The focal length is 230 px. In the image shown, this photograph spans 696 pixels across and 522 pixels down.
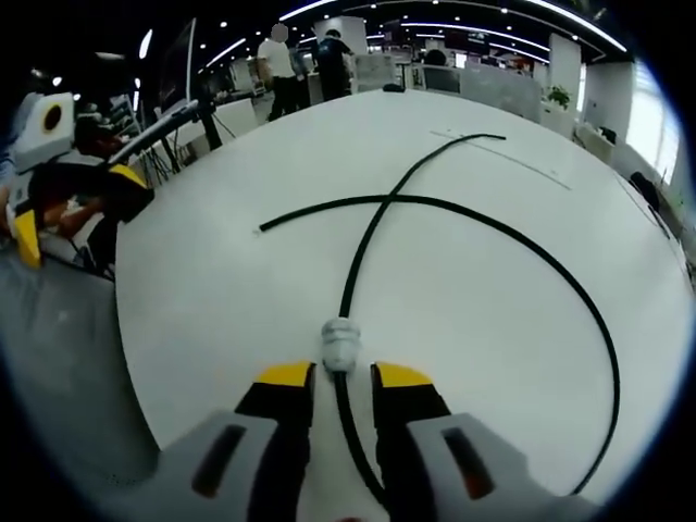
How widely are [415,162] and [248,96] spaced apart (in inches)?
240.19

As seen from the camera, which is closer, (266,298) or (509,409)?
(509,409)

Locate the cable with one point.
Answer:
(481, 218)

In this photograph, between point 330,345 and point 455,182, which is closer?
point 330,345

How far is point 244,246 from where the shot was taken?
0.209 m

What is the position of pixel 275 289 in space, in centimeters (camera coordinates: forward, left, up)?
(17.0, 5.6, -2.1)

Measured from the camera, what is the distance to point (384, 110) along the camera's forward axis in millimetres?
512

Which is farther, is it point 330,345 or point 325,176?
point 325,176

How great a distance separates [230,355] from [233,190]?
0.799 feet

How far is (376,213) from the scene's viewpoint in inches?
8.12

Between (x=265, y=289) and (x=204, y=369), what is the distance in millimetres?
80

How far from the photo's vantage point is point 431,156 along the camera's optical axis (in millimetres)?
292

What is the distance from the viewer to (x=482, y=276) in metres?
0.158

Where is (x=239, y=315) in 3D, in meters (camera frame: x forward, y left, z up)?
(0.158, 0.083, -0.041)

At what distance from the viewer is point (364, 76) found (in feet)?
6.709

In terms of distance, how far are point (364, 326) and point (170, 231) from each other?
299mm

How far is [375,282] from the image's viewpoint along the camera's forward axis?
0.545 feet

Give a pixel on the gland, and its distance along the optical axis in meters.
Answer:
(339, 339), 0.127 meters

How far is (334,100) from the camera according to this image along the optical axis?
2.206ft
